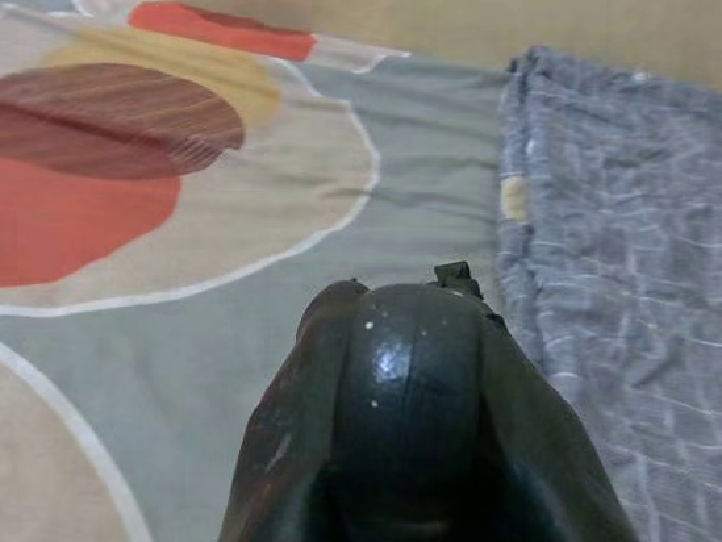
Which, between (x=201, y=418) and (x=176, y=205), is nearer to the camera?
(x=201, y=418)

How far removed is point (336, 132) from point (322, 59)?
0.213m

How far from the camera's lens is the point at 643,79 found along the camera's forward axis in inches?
33.42

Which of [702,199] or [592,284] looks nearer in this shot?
[592,284]

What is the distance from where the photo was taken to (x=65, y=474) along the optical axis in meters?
0.291

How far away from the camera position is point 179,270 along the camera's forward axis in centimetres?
42.7

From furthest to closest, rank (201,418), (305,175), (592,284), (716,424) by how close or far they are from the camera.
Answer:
1. (305,175)
2. (592,284)
3. (716,424)
4. (201,418)

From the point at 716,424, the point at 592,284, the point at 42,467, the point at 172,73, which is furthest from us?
the point at 172,73

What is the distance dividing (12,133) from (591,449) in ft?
1.965

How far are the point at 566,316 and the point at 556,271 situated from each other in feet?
0.195

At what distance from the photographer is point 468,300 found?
0.235 ft

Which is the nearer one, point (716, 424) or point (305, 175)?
point (716, 424)

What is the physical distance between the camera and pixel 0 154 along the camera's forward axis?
487 millimetres

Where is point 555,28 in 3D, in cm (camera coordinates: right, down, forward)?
(31.1, -38.8, 85.4)

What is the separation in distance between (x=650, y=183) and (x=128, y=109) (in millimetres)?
614

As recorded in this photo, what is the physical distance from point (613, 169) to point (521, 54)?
0.316 meters

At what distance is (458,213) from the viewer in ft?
1.850

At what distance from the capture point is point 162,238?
451 millimetres

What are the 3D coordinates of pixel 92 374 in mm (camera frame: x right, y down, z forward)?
(-171, 66, 338)

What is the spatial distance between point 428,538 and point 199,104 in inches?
25.67

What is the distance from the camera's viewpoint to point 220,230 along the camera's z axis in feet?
1.560

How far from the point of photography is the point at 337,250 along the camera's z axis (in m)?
0.488

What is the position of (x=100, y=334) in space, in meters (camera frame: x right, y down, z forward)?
(-0.178, 0.044, 0.362)
